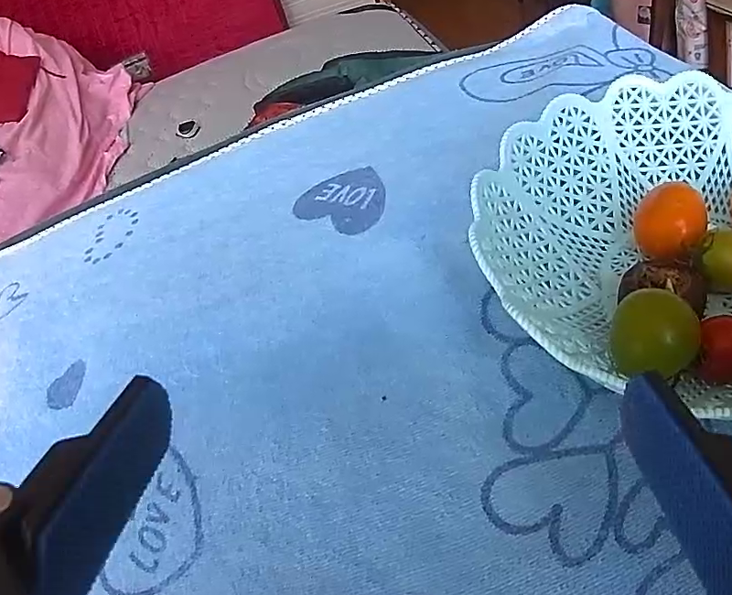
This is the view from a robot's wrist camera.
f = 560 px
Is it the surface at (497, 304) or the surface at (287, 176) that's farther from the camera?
the surface at (287, 176)
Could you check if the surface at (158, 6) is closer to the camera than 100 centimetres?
no
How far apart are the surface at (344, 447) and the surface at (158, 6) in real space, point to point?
about 303.0 centimetres
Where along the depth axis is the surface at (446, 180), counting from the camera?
about 34.4 centimetres
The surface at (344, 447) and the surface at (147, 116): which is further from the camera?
the surface at (147, 116)
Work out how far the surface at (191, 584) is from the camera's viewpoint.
about 21.0 centimetres
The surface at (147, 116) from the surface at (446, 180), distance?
about 174.7 centimetres
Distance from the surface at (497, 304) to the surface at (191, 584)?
about 19.1 centimetres
